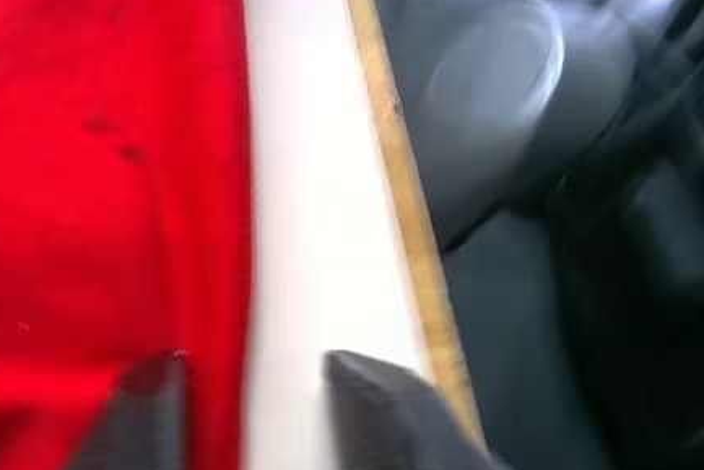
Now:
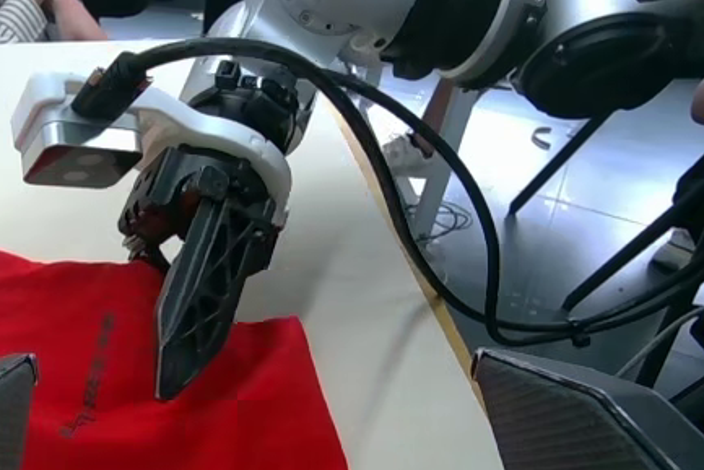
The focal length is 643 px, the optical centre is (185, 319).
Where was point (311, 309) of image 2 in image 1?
out of view
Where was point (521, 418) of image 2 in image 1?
on the gripper
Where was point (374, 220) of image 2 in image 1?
out of view
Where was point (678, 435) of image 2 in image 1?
on the gripper
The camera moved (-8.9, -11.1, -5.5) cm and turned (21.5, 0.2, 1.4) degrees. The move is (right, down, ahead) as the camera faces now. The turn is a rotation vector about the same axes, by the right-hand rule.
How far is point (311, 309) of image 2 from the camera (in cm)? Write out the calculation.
Same point in image 1: out of view, so can't triangulate
Depth by eye ≈ 31.4 cm
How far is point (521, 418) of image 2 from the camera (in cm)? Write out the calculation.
Same point in image 1: it moves with the camera, so can't triangulate
Depth by eye ≈ 8.9 cm
